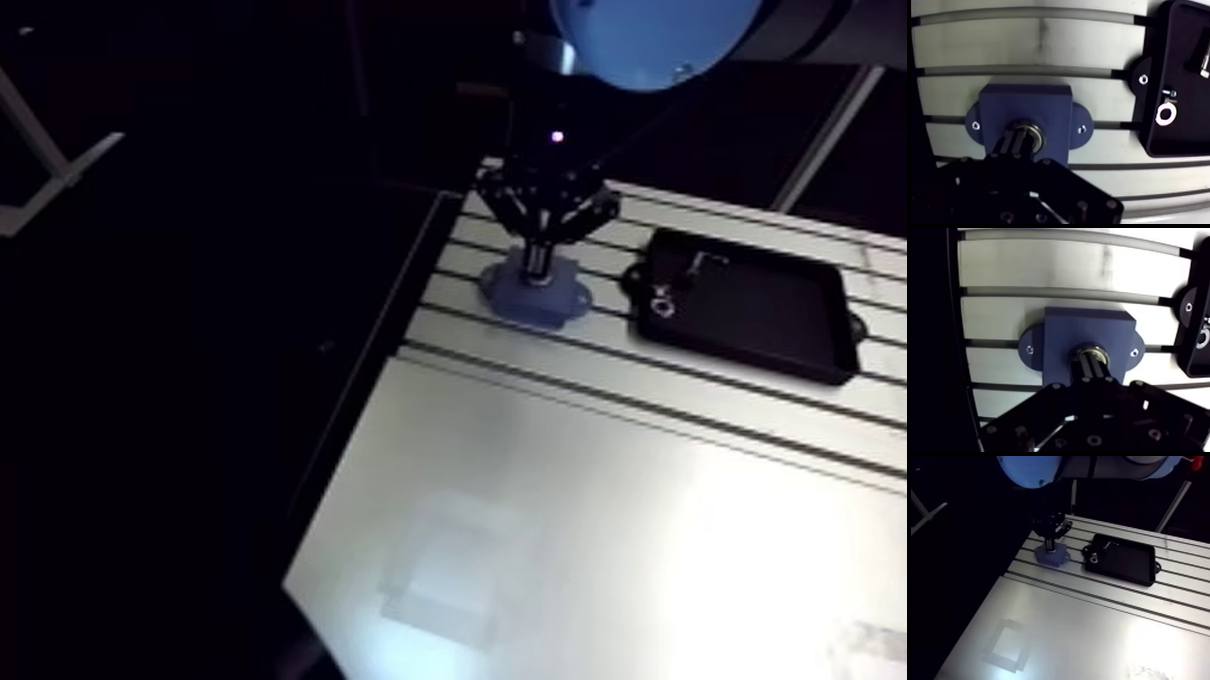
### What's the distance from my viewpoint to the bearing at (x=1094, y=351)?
18.2 cm.

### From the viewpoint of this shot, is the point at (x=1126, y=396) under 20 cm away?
Yes.

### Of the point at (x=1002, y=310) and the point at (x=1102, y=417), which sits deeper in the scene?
The point at (x=1002, y=310).

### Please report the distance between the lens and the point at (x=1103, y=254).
17.9 cm.

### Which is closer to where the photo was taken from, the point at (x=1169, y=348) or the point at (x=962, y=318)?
The point at (x=962, y=318).

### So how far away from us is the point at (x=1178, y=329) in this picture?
21.4 cm.

